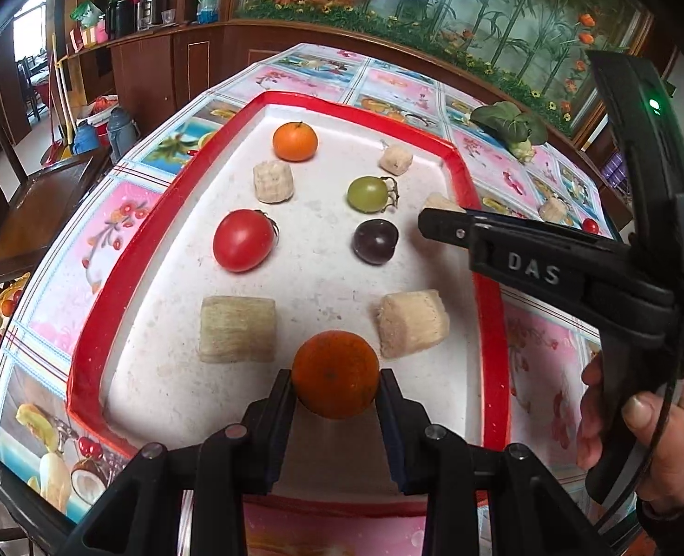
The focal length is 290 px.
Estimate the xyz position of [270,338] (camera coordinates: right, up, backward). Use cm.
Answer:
(-3.0, -2.5, -11.4)

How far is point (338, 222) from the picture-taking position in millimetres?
186

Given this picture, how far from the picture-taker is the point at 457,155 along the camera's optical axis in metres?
0.24

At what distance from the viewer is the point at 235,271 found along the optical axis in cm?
13.9

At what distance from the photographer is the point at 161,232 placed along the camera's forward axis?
0.14 m

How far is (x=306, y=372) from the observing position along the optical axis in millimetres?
100

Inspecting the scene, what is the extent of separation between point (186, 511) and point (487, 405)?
158 mm

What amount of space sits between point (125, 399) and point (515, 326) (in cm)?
25.0

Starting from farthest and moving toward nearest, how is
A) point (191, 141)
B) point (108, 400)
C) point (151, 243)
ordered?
1. point (191, 141)
2. point (151, 243)
3. point (108, 400)

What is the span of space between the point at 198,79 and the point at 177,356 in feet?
4.73

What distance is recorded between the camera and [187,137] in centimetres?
19.9

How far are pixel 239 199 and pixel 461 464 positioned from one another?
18.6 cm

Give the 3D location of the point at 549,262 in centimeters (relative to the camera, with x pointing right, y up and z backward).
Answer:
(6.1, 0.6, -6.8)

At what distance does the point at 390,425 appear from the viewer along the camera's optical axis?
0.263ft

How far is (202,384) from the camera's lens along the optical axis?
0.370 feet

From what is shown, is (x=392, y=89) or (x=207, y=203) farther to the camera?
(x=392, y=89)

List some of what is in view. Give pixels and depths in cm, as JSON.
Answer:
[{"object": "green grape", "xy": [367, 194], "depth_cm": 18.2}, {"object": "orange", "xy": [335, 376], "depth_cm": 9.8}, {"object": "red tomato", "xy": [242, 239], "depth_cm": 13.2}, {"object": "dark grape", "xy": [374, 241], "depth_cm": 15.8}]

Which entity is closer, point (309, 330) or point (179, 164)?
point (309, 330)
